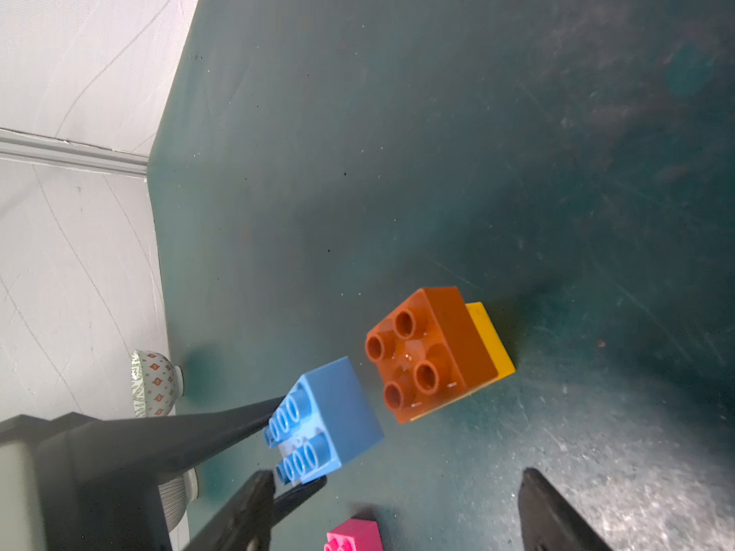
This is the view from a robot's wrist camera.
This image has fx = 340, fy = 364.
For which would a laser rangefinder at the camera measure a shorter light flight time: the orange square brick near (427, 352) or the pink brick near (353, 549)?
the orange square brick

If the photo were read like a map with north at the top, which of the pink brick near (353, 549) or the blue brick near (323, 428) would be further south?
the pink brick

Would the blue brick near (323, 428) take up more of the picture if it were relocated to the pink brick near (353, 549)'s position?
no

